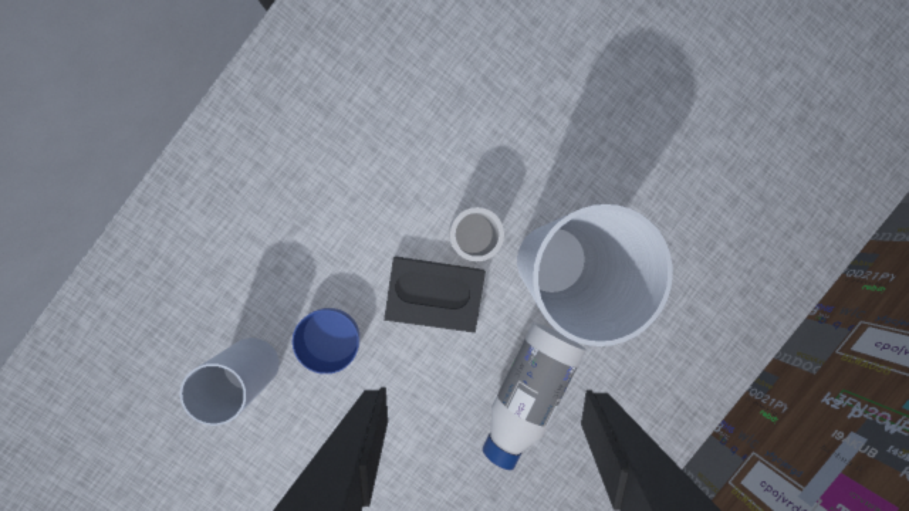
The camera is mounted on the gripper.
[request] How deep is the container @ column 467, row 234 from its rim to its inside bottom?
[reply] about 0.03 m
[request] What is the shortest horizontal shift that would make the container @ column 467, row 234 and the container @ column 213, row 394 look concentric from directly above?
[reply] about 0.21 m
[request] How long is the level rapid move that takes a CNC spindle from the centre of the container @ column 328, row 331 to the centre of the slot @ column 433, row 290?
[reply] about 0.09 m
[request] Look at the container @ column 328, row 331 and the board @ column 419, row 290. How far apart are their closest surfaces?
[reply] about 0.02 m
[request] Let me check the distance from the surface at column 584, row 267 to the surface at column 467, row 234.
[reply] about 0.10 m
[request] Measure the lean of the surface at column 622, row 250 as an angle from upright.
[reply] about 7 deg
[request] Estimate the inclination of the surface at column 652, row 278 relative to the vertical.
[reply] about 7 deg
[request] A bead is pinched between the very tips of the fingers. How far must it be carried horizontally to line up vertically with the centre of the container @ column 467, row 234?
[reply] about 0.05 m
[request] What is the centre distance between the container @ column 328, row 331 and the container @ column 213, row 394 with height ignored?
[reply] about 0.07 m
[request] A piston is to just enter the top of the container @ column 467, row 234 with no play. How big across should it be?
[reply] about 0.03 m
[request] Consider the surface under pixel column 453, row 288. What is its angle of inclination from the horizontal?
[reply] about 0 deg
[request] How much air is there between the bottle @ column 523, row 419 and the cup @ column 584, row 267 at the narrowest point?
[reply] about 0.02 m
